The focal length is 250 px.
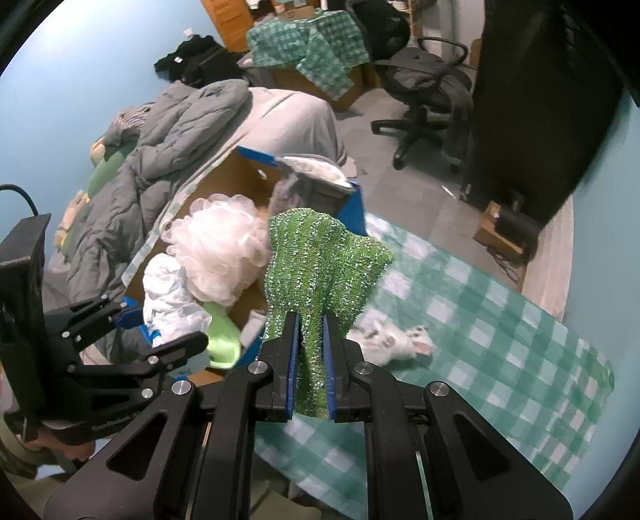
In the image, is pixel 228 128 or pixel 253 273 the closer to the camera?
pixel 253 273

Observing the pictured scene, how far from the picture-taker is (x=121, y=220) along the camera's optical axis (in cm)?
73.7

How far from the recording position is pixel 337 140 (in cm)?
124.1

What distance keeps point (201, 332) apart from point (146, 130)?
132.2 cm

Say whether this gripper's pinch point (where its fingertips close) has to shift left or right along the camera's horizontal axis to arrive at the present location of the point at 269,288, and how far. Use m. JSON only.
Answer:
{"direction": "left", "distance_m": 0.023}

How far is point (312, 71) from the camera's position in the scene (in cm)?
116.2

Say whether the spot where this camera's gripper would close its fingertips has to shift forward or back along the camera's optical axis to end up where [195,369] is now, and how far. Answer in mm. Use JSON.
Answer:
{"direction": "forward", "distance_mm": 40}

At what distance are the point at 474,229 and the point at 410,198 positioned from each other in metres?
0.368

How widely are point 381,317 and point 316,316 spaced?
21.6 cm

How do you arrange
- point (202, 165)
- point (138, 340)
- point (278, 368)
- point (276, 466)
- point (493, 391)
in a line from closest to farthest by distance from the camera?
point (278, 368) < point (493, 391) < point (276, 466) < point (138, 340) < point (202, 165)

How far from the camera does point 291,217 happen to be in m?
0.139

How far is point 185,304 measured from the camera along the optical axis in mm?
166

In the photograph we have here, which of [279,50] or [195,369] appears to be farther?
[279,50]

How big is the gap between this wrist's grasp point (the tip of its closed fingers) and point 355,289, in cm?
3.1

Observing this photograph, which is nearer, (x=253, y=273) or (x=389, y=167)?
(x=253, y=273)

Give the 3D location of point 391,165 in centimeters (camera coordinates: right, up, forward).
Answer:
(45.3, 53.3, 127.3)

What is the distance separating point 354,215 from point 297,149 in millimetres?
869

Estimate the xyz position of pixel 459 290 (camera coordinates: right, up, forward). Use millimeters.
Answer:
(202, -42, 292)

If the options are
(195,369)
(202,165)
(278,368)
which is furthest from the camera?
(202,165)

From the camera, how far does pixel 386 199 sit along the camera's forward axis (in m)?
1.197

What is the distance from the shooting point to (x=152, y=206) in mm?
884

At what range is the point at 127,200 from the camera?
77.6cm

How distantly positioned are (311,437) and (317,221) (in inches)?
11.32

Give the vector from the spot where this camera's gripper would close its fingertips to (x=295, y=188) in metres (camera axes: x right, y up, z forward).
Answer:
(-0.016, 0.106, 0.104)

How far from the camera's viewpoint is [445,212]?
1.083 meters

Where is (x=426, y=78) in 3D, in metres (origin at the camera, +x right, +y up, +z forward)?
(0.493, 0.772, 0.752)

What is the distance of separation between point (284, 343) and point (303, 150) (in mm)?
1105
